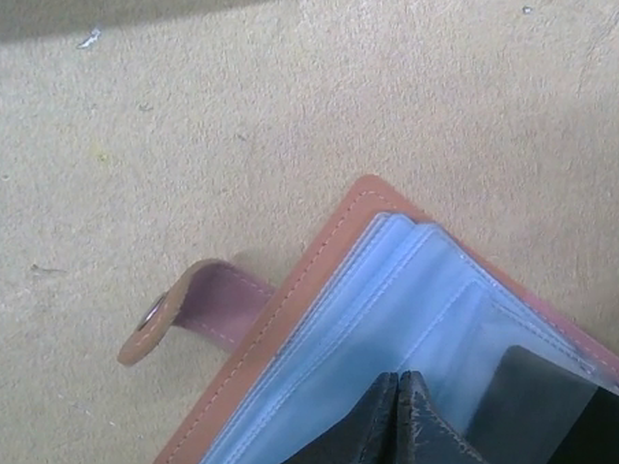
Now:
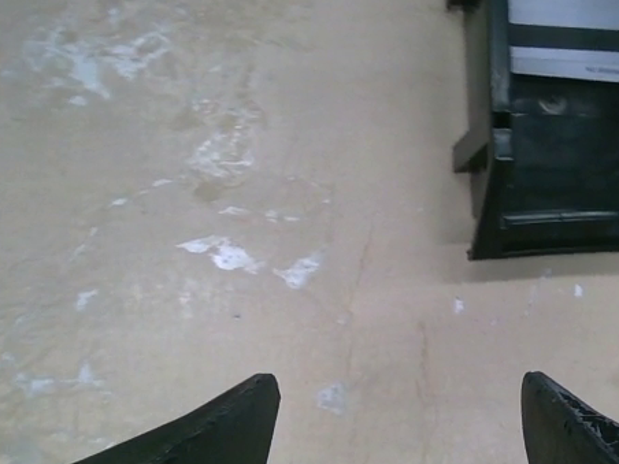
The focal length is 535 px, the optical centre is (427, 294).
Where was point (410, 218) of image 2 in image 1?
out of view
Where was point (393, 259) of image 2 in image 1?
out of view
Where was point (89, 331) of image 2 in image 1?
out of view
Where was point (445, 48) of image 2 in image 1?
out of view
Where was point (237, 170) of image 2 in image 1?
out of view
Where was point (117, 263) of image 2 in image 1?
out of view
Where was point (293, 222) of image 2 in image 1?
out of view
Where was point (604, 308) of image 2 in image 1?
[34, 127]
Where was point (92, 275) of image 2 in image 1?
out of view
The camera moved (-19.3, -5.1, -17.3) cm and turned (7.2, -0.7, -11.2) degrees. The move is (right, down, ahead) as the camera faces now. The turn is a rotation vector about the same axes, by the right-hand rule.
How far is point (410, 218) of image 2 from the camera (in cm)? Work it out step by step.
Match in image 1: out of view, so can't triangulate
Estimated depth: about 29.1 cm
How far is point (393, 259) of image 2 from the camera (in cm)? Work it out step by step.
Match in image 1: out of view, so can't triangulate
Estimated depth: about 29.0 cm
